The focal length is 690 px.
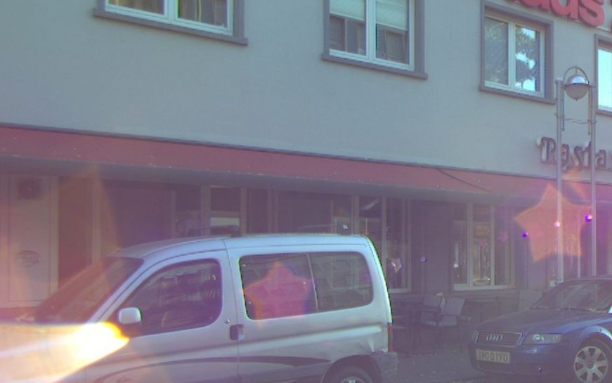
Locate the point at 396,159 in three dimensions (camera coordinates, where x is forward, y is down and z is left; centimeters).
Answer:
(1214, -55, -158)

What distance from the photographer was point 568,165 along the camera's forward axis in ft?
46.0

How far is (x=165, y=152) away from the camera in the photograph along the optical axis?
30.6 ft

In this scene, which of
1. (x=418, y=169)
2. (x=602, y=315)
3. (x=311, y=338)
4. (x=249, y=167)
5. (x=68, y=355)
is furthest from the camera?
(x=418, y=169)

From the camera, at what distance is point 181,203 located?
15711 millimetres

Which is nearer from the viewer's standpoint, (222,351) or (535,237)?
(222,351)

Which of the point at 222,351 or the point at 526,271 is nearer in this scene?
the point at 222,351

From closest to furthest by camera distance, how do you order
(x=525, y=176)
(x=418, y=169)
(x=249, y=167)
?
(x=249, y=167) → (x=418, y=169) → (x=525, y=176)

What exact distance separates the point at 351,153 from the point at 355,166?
72 cm

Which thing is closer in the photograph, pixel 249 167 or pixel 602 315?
pixel 602 315

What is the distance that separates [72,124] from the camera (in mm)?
9946

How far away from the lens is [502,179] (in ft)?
40.4

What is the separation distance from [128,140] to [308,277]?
4.22m

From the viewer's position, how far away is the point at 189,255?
5.87 meters

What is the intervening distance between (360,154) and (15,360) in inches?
287

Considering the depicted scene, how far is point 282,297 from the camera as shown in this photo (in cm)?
682

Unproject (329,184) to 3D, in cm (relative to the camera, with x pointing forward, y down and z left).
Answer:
(937, -9, -32)

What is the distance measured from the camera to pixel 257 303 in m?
7.17

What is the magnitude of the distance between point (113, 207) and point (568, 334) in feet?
20.4

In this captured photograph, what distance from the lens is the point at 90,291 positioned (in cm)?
548

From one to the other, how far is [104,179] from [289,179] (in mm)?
2556

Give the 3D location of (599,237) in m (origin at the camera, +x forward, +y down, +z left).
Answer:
(14.58, 0.97, -6.53)

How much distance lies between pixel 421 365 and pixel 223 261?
4562mm
